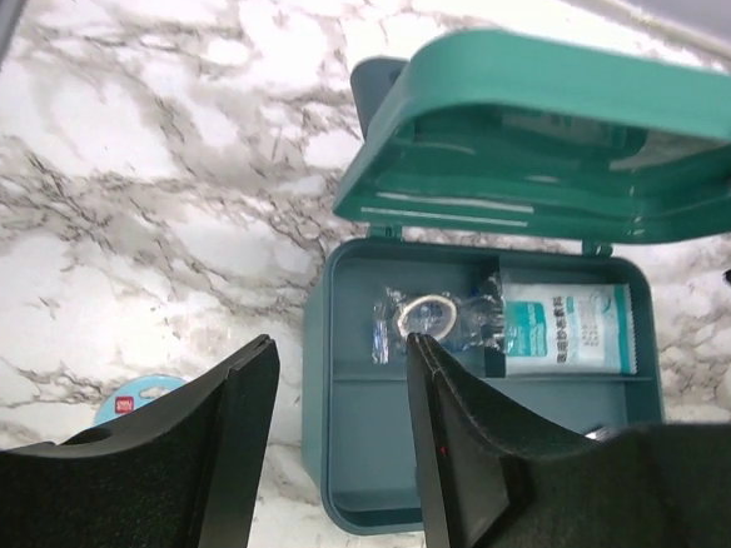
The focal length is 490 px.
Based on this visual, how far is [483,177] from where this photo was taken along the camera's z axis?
0.880 feet

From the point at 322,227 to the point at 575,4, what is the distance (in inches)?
15.41

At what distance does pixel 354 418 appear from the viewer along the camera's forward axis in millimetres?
276

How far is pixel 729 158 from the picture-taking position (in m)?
0.24

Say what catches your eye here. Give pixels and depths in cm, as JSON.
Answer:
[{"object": "gauze dressing packet", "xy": [567, 329], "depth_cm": 31.6}]

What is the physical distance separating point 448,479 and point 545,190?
0.769 ft

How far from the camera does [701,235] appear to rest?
27.8cm

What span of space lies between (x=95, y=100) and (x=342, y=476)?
33.8 cm

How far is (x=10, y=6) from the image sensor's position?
0.39 m

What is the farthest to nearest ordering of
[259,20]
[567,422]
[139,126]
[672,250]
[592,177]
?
[672,250] → [259,20] → [139,126] → [567,422] → [592,177]

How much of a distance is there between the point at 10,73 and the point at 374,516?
1.350ft

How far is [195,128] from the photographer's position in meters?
0.40

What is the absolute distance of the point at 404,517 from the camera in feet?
0.88

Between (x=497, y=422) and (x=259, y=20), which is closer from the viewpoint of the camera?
(x=497, y=422)

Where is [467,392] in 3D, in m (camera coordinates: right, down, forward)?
(0.020, 0.023, 0.095)

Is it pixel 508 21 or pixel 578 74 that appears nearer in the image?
pixel 578 74

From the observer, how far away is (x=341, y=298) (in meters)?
0.29

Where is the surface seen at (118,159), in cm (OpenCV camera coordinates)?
(-19.1, -8.8, 37.8)
